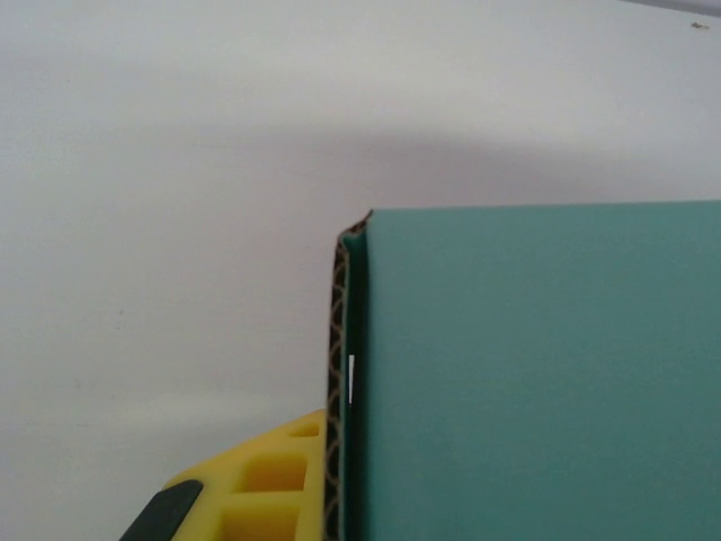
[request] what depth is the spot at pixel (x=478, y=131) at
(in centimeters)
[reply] About 30.4cm.
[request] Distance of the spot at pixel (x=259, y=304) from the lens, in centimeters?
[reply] About 22.7cm.
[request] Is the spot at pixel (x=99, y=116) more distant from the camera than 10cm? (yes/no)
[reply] Yes.
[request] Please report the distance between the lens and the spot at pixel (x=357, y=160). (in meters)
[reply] About 0.274m.
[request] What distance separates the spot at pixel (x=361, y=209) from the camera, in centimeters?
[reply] About 26.1cm.
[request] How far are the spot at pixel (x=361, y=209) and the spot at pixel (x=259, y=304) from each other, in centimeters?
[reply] About 8.2cm.
